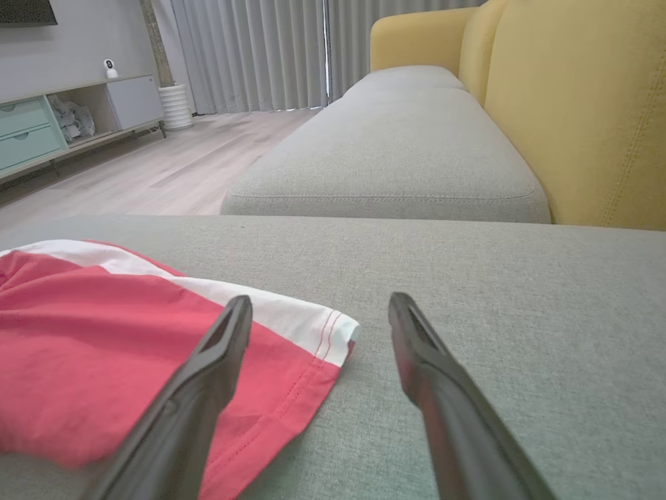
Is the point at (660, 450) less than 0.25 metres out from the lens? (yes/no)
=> Yes
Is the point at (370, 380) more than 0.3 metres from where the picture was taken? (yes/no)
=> No
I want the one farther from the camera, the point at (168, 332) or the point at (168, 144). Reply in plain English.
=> The point at (168, 144) sits farther back.
